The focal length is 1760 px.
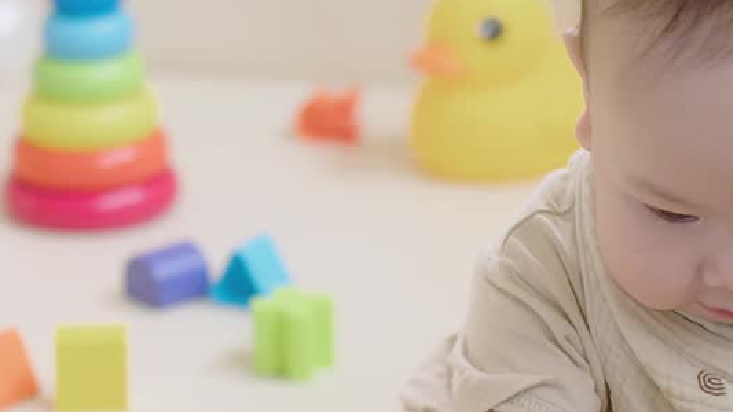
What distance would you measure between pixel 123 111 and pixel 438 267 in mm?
331

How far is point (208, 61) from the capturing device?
85.5 inches

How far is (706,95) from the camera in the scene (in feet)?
2.42

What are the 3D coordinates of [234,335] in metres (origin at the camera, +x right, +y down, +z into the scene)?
(-0.11, 0.11, 1.42)

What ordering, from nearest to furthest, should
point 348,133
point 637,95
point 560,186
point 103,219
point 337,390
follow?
point 637,95, point 560,186, point 337,390, point 103,219, point 348,133

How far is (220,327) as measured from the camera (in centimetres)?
144

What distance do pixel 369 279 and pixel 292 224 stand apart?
0.16m

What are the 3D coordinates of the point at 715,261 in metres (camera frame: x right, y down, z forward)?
(0.15, 0.02, 0.78)

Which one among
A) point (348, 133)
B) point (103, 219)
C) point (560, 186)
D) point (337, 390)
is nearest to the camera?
point (560, 186)

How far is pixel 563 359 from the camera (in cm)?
88

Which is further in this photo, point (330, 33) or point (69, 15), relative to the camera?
point (330, 33)

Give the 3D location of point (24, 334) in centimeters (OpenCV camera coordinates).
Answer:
(-28, 10, 143)

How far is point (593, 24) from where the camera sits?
0.79m

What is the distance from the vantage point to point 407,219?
1.70 meters

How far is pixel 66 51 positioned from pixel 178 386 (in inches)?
17.4

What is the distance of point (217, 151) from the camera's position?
1889 mm

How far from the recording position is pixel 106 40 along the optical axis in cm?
164

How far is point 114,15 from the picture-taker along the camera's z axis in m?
1.65

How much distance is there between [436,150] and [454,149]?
0.07ft

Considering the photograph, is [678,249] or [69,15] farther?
[69,15]

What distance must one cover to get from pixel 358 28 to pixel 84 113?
1.88 feet

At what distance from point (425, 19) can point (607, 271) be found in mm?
1255

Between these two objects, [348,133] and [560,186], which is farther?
[348,133]
